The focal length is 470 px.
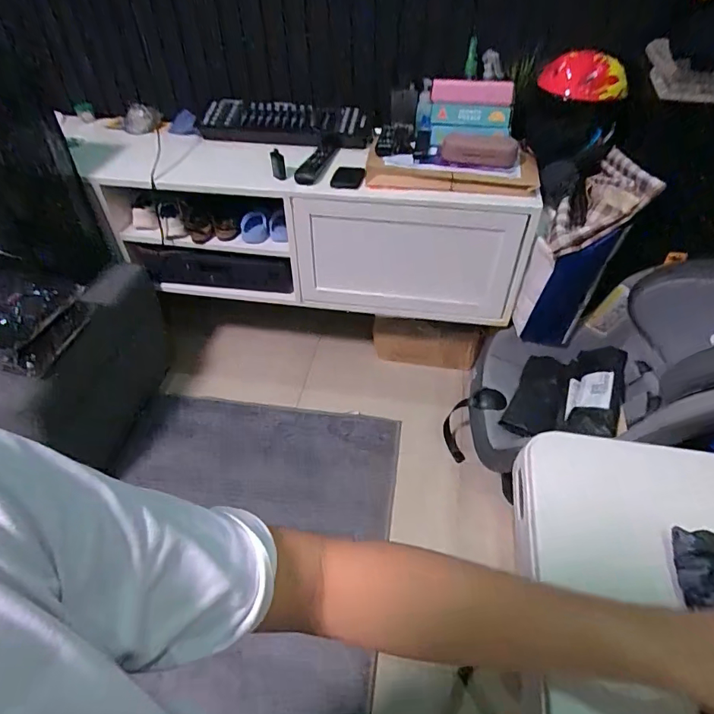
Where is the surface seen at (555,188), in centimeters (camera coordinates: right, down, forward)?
(44.6, -37.8, 104.9)

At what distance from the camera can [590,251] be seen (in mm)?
1015

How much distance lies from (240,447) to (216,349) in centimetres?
37.6

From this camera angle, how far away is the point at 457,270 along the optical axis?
1172mm

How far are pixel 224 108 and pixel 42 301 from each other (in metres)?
0.755

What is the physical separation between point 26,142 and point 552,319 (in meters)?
1.280

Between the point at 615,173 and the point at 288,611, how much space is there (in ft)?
3.584

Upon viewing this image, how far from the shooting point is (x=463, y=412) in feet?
4.578

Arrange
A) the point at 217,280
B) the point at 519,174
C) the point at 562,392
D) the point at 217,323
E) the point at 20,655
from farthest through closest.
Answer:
the point at 217,323, the point at 217,280, the point at 562,392, the point at 519,174, the point at 20,655

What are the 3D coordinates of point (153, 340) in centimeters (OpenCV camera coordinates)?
(-59.3, -4.8, 136.4)

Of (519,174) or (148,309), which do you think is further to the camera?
(148,309)

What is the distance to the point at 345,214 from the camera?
3.641 feet

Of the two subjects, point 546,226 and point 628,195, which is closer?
point 628,195

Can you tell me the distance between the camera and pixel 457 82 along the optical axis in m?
1.081

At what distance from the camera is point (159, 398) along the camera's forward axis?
1.404m

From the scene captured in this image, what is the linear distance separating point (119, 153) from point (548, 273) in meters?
1.126

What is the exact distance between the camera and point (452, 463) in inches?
51.17

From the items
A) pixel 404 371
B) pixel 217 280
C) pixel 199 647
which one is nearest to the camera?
pixel 199 647

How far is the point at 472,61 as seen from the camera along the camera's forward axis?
1.120m

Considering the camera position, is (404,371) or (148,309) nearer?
(148,309)

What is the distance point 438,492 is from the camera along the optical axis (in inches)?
49.03

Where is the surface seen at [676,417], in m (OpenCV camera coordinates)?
(0.608, 0.115, 0.889)

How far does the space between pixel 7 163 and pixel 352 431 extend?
1036 millimetres
